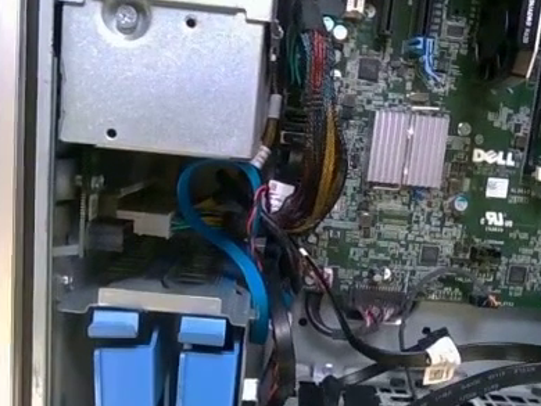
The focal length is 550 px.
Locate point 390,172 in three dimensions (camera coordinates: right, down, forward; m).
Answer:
(0.070, -0.017, 0.317)

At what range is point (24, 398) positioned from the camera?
0.19m

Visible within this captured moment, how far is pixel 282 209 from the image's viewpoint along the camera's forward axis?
273mm

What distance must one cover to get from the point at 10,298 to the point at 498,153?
1.040 ft

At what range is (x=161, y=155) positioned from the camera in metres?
0.27

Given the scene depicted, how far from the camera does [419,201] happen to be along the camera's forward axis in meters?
0.33

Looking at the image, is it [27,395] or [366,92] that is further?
[366,92]

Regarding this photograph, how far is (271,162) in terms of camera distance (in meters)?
0.32

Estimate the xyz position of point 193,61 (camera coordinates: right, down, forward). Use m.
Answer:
(-0.024, -0.044, 0.176)

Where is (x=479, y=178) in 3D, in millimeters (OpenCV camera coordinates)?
(126, -15, 326)

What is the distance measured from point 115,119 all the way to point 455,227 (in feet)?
0.74

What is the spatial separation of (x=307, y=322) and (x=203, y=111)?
202 mm

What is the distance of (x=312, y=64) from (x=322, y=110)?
0.02m

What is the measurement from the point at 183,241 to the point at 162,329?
0.201ft

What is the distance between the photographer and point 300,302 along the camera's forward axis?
0.34 m

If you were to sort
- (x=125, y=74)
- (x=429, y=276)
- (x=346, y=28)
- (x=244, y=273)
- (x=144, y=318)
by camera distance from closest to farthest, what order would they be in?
(x=125, y=74) < (x=144, y=318) < (x=244, y=273) < (x=346, y=28) < (x=429, y=276)

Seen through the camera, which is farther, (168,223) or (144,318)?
(168,223)

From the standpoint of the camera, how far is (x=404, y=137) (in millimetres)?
314

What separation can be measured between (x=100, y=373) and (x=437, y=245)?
21.5 centimetres

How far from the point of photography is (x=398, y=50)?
1.037ft

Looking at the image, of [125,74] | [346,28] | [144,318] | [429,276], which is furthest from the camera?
[429,276]

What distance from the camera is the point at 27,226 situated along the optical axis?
17.9 cm
